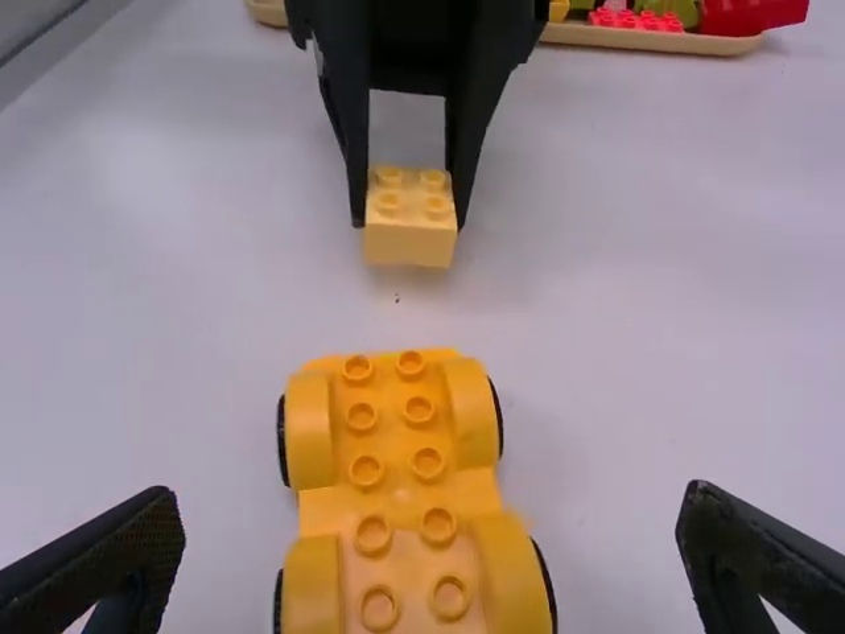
**Question:** How wide does the hand have to open to take the block located at (409,221)?
(A) 3.1cm
(B) 11.8cm
(C) 6.1cm
(D) 1.6cm
**Answer:** A

**Question:** how far the block located at (409,221) from the toy vehicle located at (409,544)
(A) 21.5cm
(B) 10.4cm
**Answer:** B

